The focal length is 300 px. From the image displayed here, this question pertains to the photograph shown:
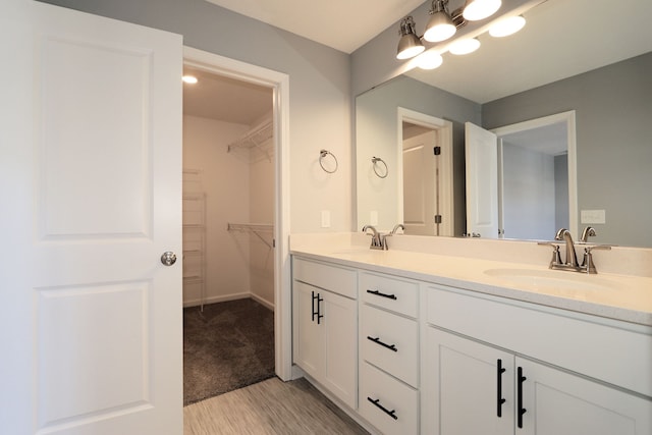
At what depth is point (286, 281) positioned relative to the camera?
2.05 metres

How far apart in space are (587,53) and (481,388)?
1.43 metres

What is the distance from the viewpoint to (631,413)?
0.71m

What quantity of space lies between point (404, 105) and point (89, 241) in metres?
1.98

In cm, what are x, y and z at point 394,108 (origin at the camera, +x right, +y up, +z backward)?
(49, 78, -212)

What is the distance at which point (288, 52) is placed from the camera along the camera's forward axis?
207 cm

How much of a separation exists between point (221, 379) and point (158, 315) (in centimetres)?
86

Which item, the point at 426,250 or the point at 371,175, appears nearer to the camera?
the point at 426,250

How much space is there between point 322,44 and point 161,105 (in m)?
1.32

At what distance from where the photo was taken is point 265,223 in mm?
3783

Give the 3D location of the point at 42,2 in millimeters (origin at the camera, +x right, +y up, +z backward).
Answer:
(-1256, 952, -1308)

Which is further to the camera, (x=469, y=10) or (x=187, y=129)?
(x=187, y=129)

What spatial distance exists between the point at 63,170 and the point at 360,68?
1.97 metres

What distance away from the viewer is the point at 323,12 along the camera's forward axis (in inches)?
73.5

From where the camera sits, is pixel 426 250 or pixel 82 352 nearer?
pixel 82 352

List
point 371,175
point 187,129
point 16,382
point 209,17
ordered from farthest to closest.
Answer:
point 187,129
point 371,175
point 209,17
point 16,382

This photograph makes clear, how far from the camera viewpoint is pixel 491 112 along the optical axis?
1.58 metres

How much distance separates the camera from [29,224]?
123 cm

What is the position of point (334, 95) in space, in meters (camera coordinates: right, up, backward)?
(0.07, 0.95, -2.29)

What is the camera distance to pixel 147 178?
4.75ft

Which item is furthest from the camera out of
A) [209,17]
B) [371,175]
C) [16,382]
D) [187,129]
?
[187,129]

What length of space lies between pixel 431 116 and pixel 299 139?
35.3 inches

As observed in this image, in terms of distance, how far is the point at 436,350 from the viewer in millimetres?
1132
